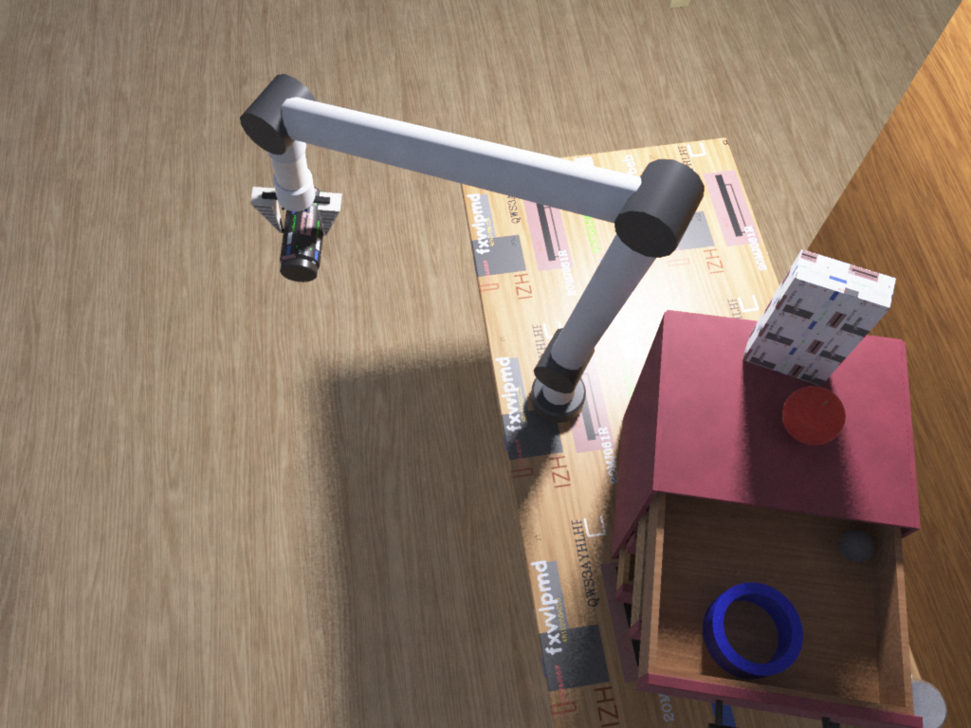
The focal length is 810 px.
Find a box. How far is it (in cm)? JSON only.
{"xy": [818, 317], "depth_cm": 87.8}
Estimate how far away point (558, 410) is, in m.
1.33
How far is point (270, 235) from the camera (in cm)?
249.0
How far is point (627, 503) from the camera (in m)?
1.15
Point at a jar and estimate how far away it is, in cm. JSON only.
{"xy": [302, 244], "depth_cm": 129.5}
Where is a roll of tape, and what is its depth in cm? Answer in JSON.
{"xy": [780, 619], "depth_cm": 93.3}
